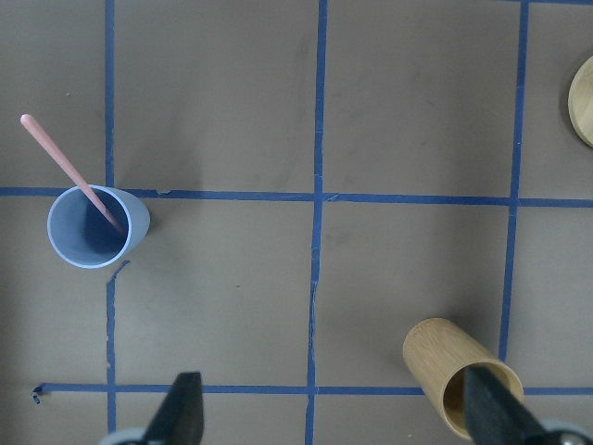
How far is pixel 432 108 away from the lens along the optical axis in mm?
506

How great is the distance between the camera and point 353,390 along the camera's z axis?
1.757 ft

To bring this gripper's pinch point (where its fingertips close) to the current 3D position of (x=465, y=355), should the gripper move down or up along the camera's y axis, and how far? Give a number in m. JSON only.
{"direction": "down", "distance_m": 0.072}

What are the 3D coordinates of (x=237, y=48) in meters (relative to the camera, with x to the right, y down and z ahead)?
(-0.070, -0.199, 0.494)

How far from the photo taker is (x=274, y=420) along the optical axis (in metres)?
0.536

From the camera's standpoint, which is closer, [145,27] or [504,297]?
[145,27]

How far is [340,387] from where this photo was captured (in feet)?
1.753

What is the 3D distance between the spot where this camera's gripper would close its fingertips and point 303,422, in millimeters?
423

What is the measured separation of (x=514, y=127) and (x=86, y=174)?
50.8 centimetres

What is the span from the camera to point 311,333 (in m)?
0.527

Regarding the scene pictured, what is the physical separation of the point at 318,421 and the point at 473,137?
0.394 meters

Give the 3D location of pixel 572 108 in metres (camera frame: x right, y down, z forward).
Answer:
(0.320, -0.134, 0.501)

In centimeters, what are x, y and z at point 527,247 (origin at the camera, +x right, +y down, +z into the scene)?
(27.9, 3.0, 52.5)

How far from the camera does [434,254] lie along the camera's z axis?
52.2 centimetres

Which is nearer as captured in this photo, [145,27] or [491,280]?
[145,27]

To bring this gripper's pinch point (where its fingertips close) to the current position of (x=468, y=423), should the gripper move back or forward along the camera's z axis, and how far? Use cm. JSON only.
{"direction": "back", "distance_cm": 1.8}

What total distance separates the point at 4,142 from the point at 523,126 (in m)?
0.609

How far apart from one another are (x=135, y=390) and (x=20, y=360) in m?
0.144

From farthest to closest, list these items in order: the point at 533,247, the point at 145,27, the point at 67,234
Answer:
the point at 533,247 > the point at 145,27 > the point at 67,234

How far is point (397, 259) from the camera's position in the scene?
52.2cm

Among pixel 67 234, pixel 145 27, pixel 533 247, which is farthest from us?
pixel 533 247

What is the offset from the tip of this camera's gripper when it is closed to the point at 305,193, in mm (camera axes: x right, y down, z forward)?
(-4, -92, 351)

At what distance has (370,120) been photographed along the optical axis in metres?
0.506

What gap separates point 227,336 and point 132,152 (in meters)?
0.246

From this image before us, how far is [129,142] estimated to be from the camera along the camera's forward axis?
501 mm

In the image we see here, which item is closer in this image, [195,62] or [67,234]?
[67,234]

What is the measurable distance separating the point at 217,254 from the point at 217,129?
0.483ft
